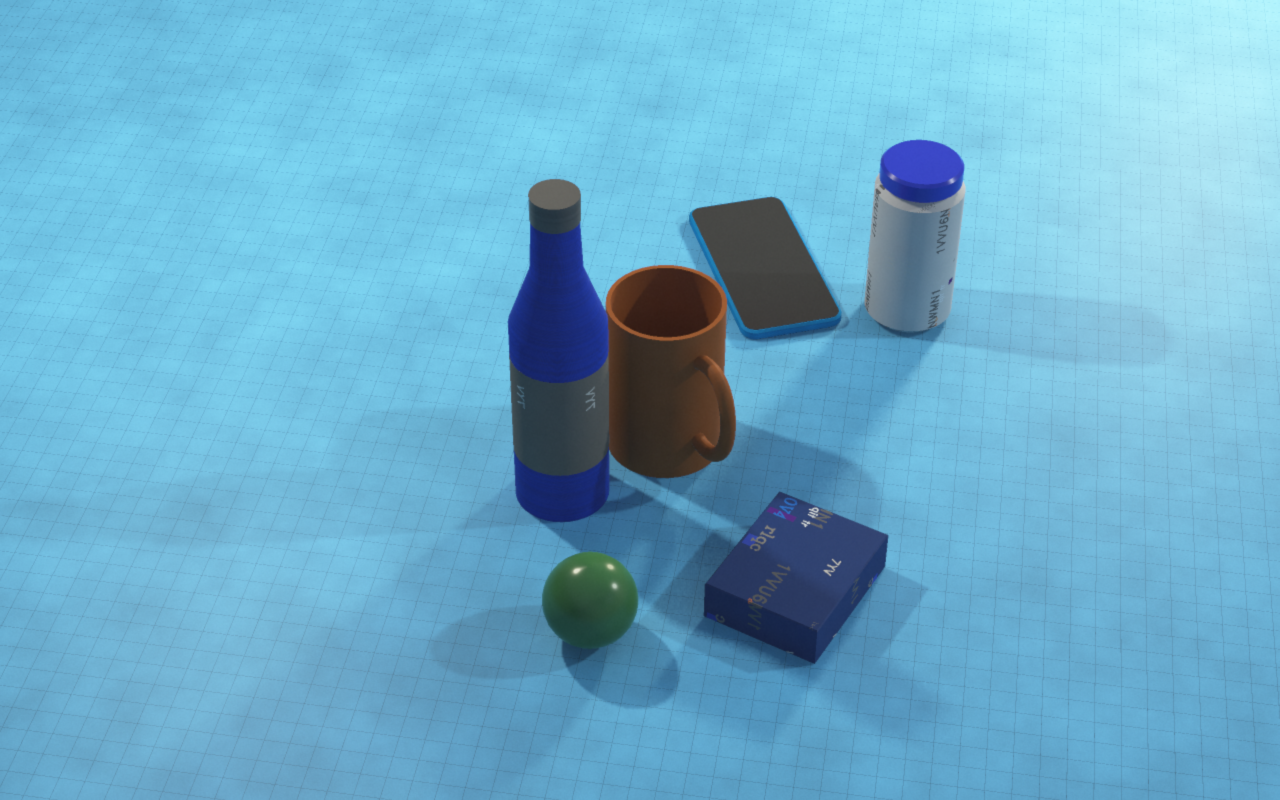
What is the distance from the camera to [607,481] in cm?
140.2

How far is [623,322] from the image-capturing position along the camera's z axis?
1.417 metres

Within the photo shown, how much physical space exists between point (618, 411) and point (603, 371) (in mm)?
76

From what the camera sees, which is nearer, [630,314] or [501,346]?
[630,314]

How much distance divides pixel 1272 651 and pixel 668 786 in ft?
1.222

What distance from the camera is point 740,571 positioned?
1.322 metres

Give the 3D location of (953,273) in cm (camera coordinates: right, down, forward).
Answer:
(21.4, -8.6, 151.7)

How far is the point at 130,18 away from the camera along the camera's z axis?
6.054 feet

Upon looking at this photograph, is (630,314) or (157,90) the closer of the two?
(630,314)

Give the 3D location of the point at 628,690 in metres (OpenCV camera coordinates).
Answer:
(-0.007, 0.169, 1.289)

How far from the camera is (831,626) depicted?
1307mm

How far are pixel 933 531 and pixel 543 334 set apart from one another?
28.3 centimetres

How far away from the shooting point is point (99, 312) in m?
1.551

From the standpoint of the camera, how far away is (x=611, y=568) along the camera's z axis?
1.288 meters

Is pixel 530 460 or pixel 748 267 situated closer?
pixel 530 460

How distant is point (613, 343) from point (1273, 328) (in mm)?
486

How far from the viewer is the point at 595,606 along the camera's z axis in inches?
50.23
